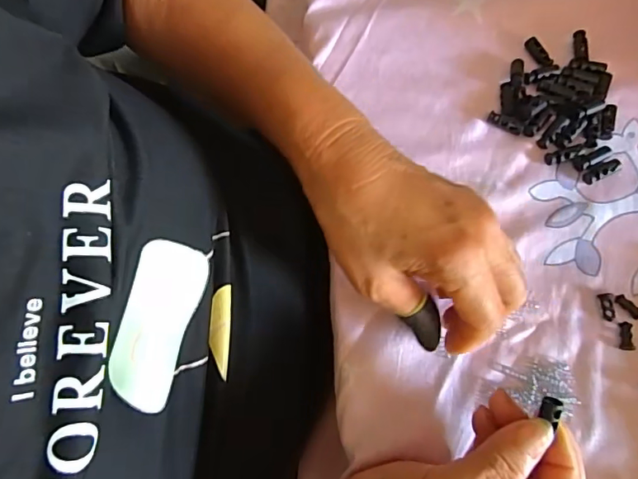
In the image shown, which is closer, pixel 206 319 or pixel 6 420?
pixel 6 420

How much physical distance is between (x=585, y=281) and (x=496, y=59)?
6.64 inches

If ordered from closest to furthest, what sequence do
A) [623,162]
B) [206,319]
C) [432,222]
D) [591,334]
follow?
[432,222] → [206,319] → [591,334] → [623,162]

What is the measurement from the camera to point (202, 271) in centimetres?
25.4

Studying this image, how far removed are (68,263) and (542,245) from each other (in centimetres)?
27.4

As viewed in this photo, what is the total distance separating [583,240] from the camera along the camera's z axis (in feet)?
1.045

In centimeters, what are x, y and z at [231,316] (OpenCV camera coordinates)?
(-4.9, 4.3, 27.1)

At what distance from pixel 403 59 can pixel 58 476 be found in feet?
1.073

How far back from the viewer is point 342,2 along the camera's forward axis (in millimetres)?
377

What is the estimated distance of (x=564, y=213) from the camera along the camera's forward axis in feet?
1.062

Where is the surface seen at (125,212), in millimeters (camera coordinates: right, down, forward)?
(-87, -12, 217)

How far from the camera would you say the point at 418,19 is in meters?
0.368

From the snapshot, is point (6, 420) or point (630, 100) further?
point (630, 100)

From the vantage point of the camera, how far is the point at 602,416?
0.286 metres

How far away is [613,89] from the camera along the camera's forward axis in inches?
13.70

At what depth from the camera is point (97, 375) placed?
0.194 m

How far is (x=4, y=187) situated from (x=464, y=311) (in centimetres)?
20.6

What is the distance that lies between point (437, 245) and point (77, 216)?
0.156 metres

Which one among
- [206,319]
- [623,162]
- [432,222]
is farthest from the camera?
[623,162]

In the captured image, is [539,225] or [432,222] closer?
[432,222]

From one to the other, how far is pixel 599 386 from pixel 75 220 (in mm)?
295

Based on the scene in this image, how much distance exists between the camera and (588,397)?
0.943ft

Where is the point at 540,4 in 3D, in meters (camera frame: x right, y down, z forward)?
(0.167, -0.177, 0.371)
